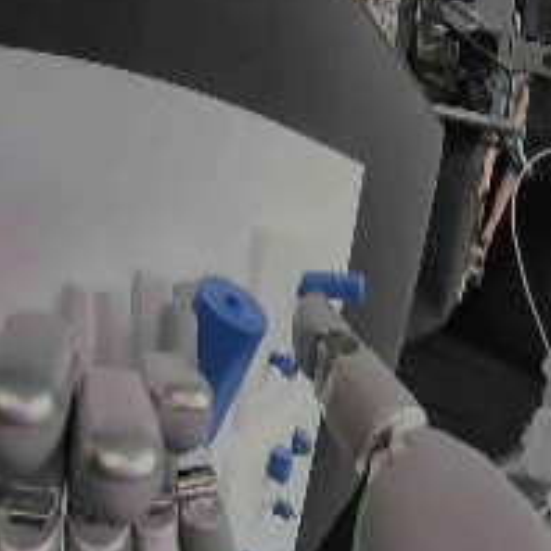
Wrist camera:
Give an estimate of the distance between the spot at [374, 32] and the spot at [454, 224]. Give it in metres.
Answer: 1.165
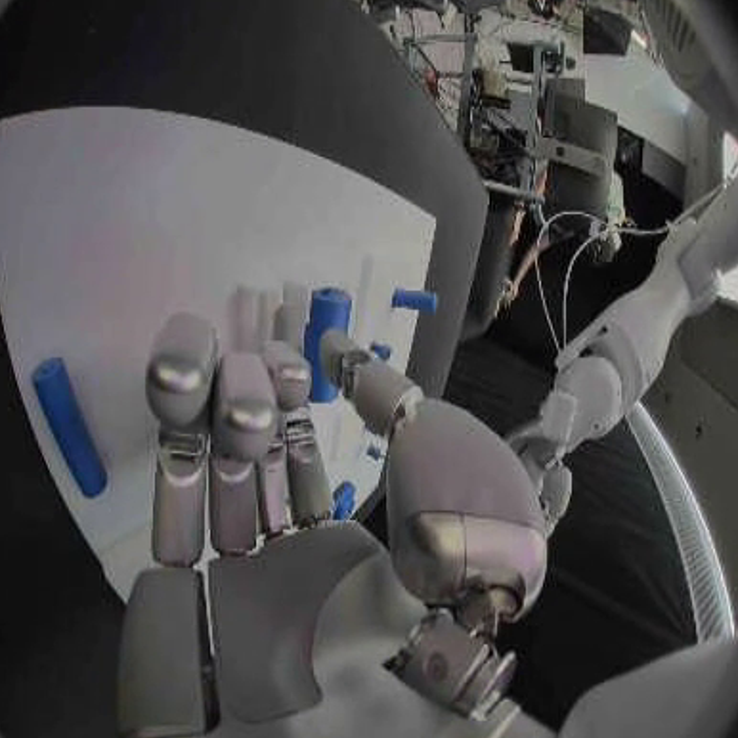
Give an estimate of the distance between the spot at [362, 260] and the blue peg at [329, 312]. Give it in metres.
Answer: 0.070
